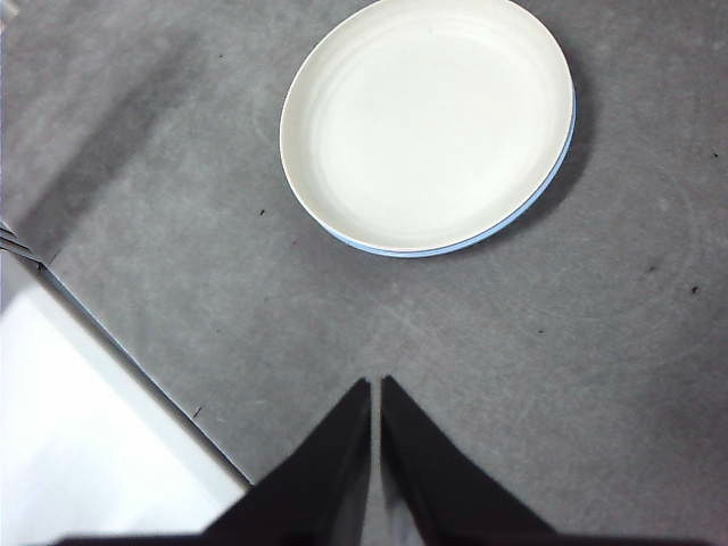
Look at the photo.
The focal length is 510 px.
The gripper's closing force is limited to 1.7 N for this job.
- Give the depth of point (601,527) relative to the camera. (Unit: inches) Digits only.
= 10.6
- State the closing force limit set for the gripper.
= The closing force limit is 1.7 N.
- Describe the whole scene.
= A round, off-white plate with a blue underside rests on a dark grey surface scattered with small dark specks. A flat white object with a dark edge fills the lower left corner. The dark, blurry fingers of the gripper reach in from the bottom of the view.
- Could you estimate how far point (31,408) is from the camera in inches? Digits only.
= 16.3
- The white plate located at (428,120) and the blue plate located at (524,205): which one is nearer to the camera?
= blue plate
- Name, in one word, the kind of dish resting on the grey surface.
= Plate
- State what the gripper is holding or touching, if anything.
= The gripper does not appear to be holding anything.
